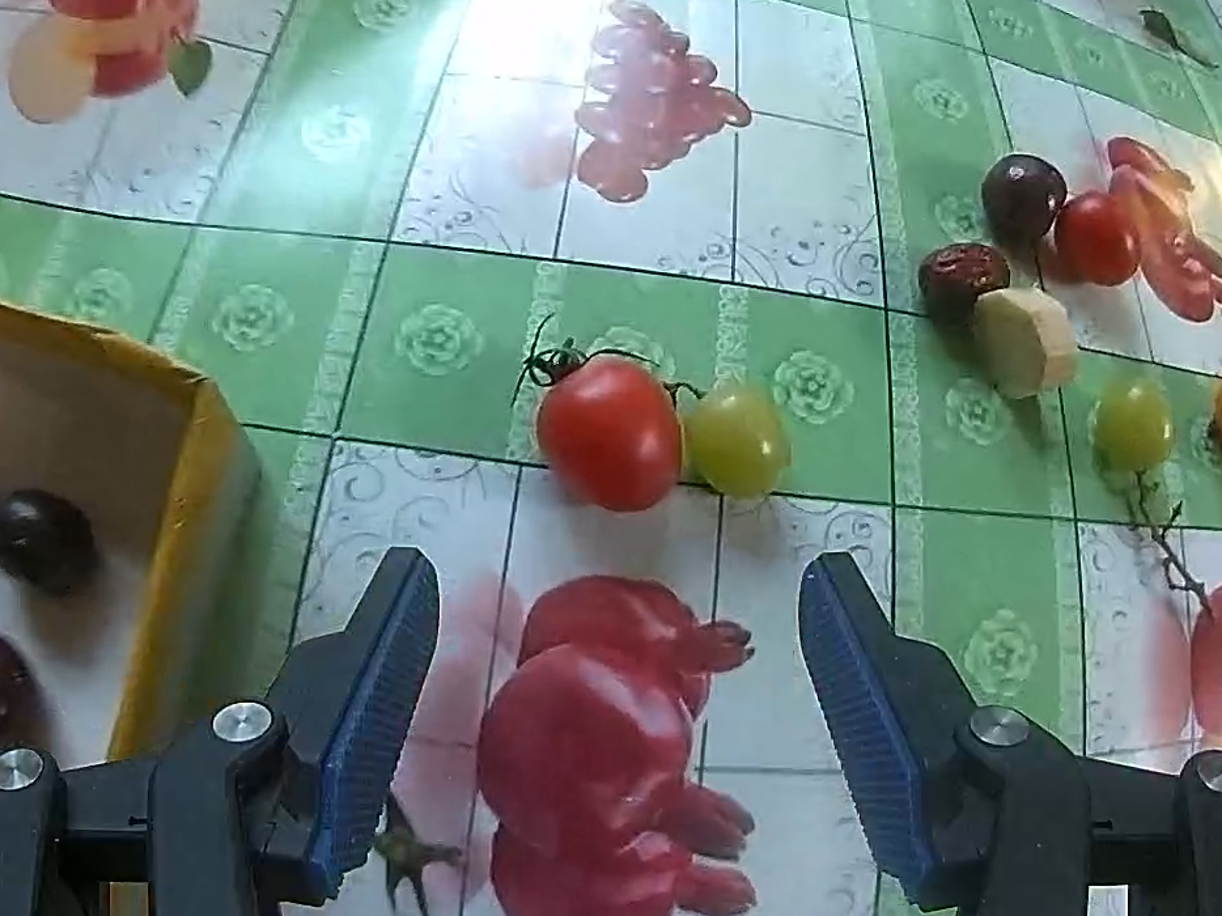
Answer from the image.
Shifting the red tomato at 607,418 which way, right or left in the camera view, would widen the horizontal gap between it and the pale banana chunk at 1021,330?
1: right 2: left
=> 2
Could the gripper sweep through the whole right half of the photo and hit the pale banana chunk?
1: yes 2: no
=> 1
